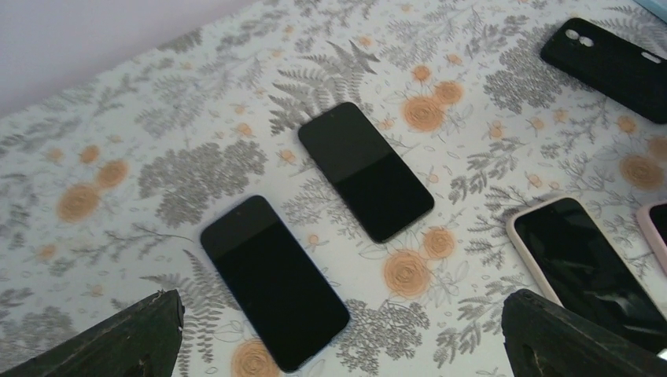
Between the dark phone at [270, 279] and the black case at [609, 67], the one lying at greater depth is the black case.
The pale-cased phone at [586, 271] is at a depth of 29 cm.
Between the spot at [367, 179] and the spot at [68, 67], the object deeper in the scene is the spot at [68, 67].
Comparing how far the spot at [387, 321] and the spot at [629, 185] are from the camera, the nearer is the spot at [387, 321].
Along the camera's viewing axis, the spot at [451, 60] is 40 cm out.
